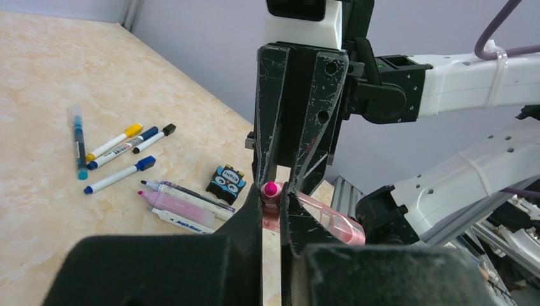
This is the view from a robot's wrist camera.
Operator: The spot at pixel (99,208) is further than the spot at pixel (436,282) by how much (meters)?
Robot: 0.281 m, approximately.
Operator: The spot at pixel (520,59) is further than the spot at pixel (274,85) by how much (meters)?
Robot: 0.088 m, approximately.
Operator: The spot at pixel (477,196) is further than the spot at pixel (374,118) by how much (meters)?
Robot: 0.077 m, approximately.
